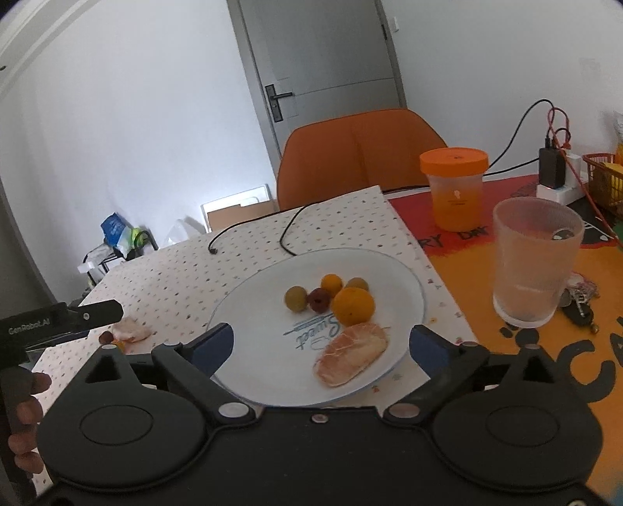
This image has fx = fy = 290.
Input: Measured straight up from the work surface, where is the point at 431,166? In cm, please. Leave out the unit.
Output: 9.7
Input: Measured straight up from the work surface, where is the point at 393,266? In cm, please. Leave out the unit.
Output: 3.9
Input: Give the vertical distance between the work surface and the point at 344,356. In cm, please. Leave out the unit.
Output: 2.5
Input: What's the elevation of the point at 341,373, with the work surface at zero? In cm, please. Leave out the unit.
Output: 1.9
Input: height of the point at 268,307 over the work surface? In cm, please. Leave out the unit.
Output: 1.6
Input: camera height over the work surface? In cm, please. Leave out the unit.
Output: 20.8
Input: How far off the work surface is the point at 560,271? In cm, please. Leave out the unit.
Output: 7.0
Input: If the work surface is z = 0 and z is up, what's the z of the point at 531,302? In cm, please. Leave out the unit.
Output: 3.4
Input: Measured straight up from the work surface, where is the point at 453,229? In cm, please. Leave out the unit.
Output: 0.0
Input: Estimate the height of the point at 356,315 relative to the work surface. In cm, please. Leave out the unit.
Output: 2.9
